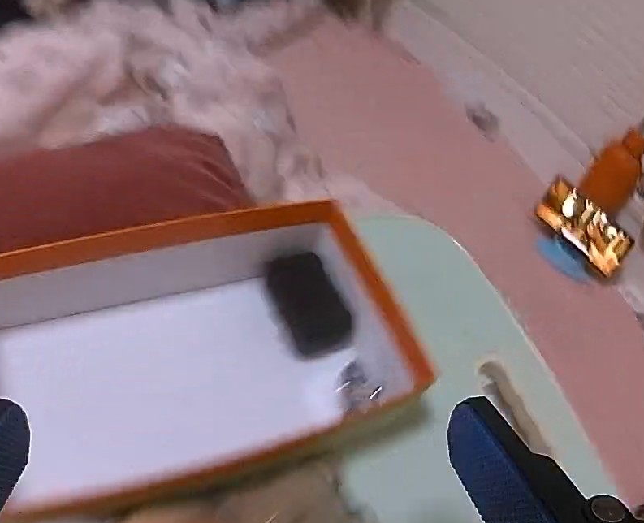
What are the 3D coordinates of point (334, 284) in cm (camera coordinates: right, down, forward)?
(0.8, 1.4, 31.2)

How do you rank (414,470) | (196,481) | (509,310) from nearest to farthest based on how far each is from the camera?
(196,481)
(414,470)
(509,310)

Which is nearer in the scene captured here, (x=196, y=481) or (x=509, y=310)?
(x=196, y=481)

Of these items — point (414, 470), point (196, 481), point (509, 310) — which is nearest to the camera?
point (196, 481)

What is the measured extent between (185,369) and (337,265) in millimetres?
111

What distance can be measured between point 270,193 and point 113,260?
0.272m

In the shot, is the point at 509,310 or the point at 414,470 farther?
the point at 509,310

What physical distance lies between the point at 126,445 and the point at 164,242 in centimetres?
11.3

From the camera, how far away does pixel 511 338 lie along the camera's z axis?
370 millimetres

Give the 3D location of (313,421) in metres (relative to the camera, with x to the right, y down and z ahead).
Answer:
(-0.003, 0.092, 0.279)

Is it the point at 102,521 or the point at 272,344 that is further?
the point at 272,344

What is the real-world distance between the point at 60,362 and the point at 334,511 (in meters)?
0.172

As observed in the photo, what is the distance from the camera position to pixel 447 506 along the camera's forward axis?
0.274 m

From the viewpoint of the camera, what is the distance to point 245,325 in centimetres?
30.7

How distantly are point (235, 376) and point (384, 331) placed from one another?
0.090 metres

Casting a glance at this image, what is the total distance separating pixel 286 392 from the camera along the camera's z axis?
0.939ft

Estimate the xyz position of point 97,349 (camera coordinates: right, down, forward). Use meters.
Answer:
(-0.129, 0.052, 0.265)

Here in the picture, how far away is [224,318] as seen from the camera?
305 millimetres

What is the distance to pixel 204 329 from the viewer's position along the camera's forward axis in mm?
296

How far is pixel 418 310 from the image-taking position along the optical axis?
362 mm

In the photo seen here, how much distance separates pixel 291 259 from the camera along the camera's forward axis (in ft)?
1.046

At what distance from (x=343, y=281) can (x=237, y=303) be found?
6.9cm

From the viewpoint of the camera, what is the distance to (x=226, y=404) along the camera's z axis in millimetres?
270
